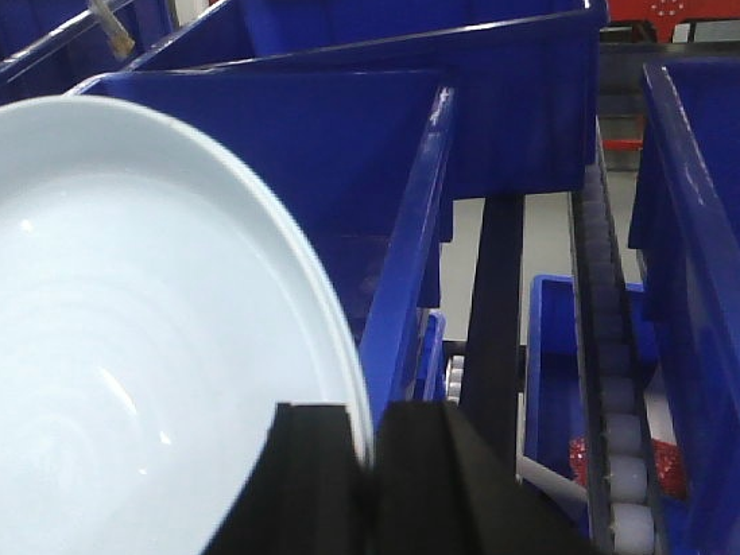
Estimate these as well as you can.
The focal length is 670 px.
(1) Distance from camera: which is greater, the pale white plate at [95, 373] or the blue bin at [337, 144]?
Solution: the blue bin
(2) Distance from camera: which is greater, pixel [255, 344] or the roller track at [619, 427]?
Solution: the roller track at [619, 427]
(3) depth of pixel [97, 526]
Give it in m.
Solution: approximately 0.162 m
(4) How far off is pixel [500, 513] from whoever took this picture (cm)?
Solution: approximately 8.3 cm
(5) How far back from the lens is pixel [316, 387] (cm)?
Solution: approximately 14.6 cm
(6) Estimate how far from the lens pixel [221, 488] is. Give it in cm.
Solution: approximately 15.6 cm
